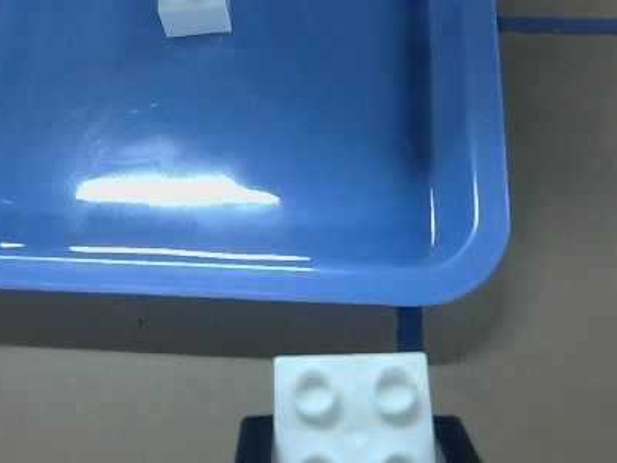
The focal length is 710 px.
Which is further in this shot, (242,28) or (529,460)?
(242,28)

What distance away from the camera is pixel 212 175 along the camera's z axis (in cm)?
31.1

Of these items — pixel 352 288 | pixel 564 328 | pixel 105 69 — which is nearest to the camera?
pixel 352 288

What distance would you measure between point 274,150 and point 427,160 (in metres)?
0.067

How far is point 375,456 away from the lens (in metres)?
0.143

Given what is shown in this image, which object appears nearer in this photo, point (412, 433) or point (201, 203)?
point (412, 433)

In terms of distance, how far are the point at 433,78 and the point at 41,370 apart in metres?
0.211

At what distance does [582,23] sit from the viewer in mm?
335

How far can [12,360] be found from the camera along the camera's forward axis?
0.283m

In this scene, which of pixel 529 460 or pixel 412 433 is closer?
pixel 412 433

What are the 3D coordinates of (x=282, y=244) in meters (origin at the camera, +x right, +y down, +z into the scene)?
(-0.011, 0.005, 0.296)

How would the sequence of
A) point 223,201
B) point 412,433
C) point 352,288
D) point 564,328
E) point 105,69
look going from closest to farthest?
point 412,433
point 352,288
point 564,328
point 223,201
point 105,69

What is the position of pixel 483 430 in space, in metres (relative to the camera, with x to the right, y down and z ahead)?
(0.065, 0.073, 0.265)

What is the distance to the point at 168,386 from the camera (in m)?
0.276

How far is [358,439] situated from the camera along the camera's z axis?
14.4 centimetres

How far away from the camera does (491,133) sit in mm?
281

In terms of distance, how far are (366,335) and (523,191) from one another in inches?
3.66

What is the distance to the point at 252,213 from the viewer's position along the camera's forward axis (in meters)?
0.303

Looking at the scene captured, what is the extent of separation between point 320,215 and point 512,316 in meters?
0.087

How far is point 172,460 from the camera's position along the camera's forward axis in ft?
0.873

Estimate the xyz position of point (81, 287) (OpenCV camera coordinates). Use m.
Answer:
(-0.084, 0.020, 0.261)

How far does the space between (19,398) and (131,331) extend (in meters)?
0.050

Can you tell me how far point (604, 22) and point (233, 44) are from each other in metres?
0.176
